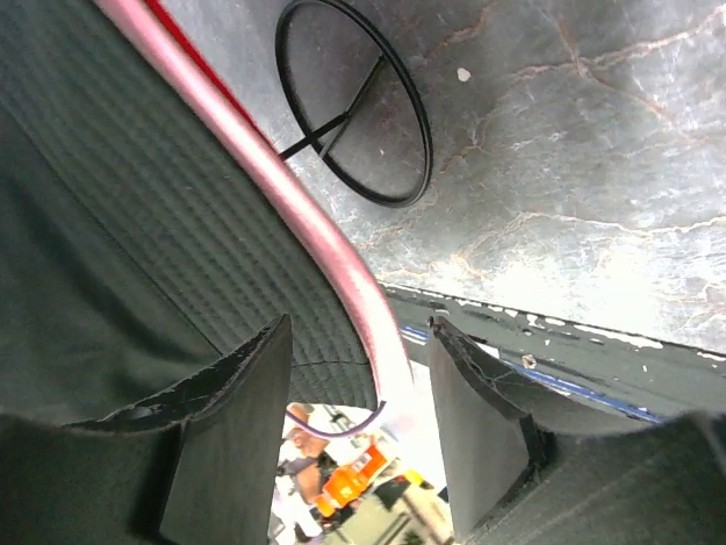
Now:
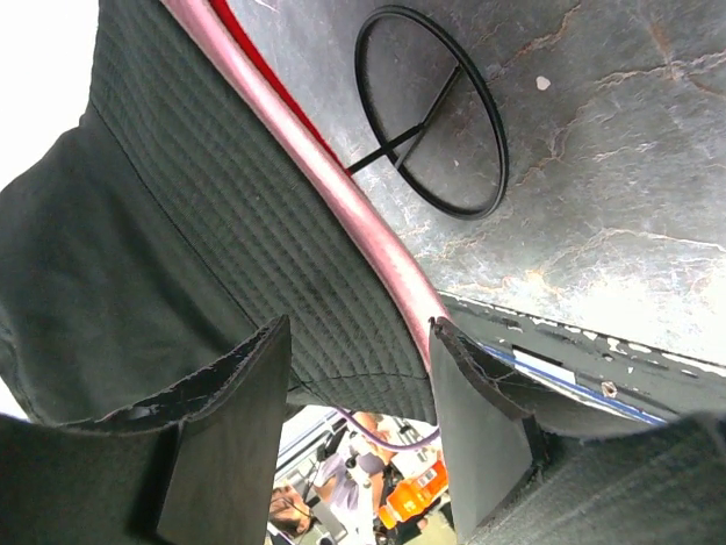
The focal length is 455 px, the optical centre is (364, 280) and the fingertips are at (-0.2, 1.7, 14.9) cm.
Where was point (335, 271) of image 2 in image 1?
[273, 260]
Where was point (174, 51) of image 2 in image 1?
[86, 28]
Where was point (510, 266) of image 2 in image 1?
[436, 251]
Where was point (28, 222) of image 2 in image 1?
out of view
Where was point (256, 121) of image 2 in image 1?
[184, 107]
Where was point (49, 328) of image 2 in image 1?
out of view
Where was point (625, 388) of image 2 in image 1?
[543, 359]
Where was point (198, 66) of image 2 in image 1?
[114, 45]
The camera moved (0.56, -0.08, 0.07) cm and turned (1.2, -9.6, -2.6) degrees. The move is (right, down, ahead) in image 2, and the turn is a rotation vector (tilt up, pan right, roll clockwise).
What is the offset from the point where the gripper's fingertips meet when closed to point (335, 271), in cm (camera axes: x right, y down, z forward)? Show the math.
Match in image 1: (273, 260)
Lens distortion: small
Corrected for the turn = (273, 260) rotated by (-1.2, 9.6, 2.6) degrees = (351, 268)
Shift in x = 351 - 335 = 16 px
Pixels from centre = 351 - 364 = -13 px
Depth = (focal length * move right - pixels from centre * move ahead) / shift = (455 * 0.56 - (-13) * 0.07) / 16 = (254.8 - (-0.91)) / 16 = 255.71 / 16 = 16.0 cm
Right of the camera = (x - centre x) * depth / focal length = (335 - 364) * 16.0 / 455 = -1.0 cm
Down from the camera = (y - centre y) * depth / focal length = (271 - 280) * 16.0 / 455 = -0.3 cm
Offset = (right, down, depth) - fingertips = (-1.0, -0.3, 16.0) - (-0.2, 1.7, 14.9) = (-0.8, -2.0, 1.1) cm
Between the fingers? no
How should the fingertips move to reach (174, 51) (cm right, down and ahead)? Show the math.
Match in image 1: (86, 28)
Lens distortion: small
Corrected for the turn = (86, 28) rotated by (-1.2, 9.6, 2.6) degrees = (194, 50)
Shift in x = 194 - 174 = 20 px
Pixels from centre = 194 - 364 = -170 px
Depth = (focal length * move right - pixels from centre * move ahead) / shift = (455 * 0.56 - (-170) * 0.07) / 20 = (254.8 - (-11.9)) / 20 = 266.7 / 20 = 13.3 cm
Right of the camera = (x - centre x) * depth / focal length = (174 - 364) * 13.3 / 455 = -5.6 cm
Down from the camera = (y - centre y) * depth / focal length = (51 - 280) * 13.3 / 455 = -6.7 cm
Offset = (right, down, depth) - fingertips = (-5.6, -6.7, 13.3) - (-0.2, 1.7, 14.9) = (-5.4, -8.4, -1.6) cm
Between the fingers? no
